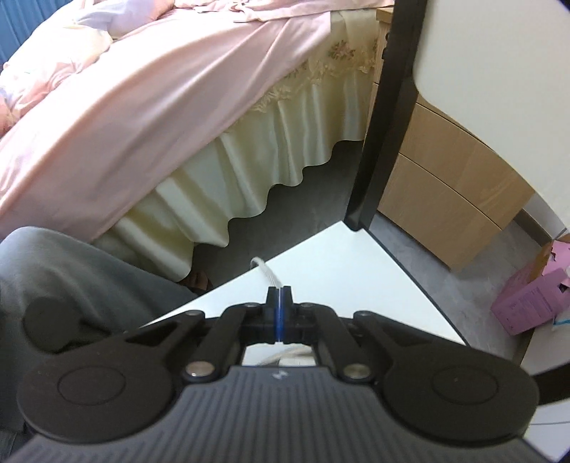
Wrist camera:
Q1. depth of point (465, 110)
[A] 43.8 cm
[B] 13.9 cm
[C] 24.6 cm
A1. [B] 13.9 cm

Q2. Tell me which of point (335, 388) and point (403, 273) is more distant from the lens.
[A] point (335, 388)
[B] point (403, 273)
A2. [B] point (403, 273)

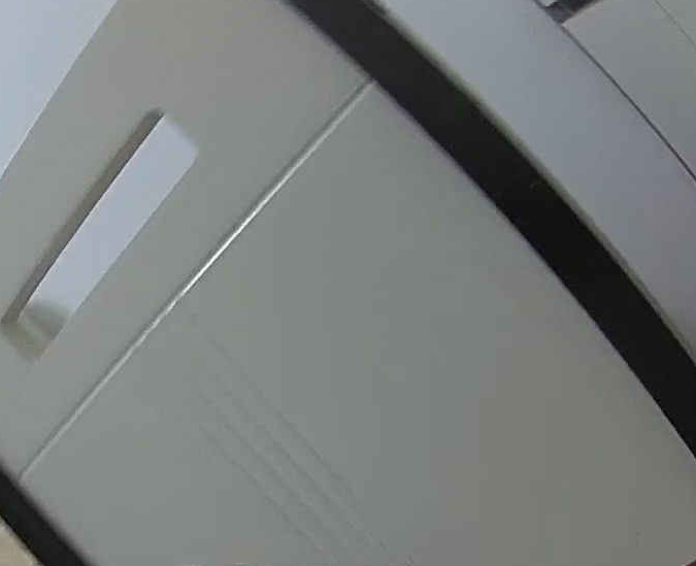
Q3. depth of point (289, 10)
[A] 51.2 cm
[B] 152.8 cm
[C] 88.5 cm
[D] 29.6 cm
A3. [D] 29.6 cm

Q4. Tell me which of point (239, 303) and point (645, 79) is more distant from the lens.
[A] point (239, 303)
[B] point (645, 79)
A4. [B] point (645, 79)

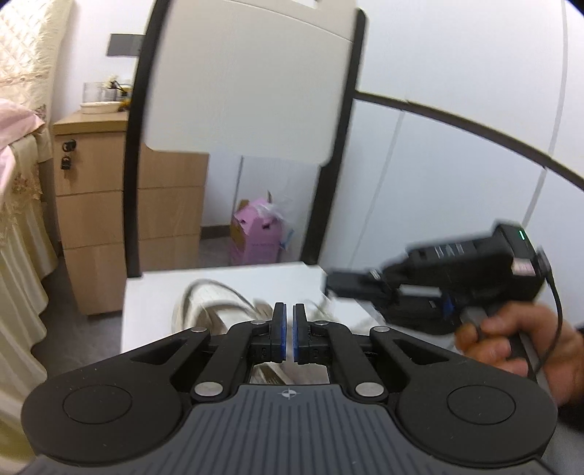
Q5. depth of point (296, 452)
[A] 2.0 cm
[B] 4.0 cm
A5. [B] 4.0 cm

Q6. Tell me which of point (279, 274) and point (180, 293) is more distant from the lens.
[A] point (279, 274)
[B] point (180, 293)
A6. [A] point (279, 274)

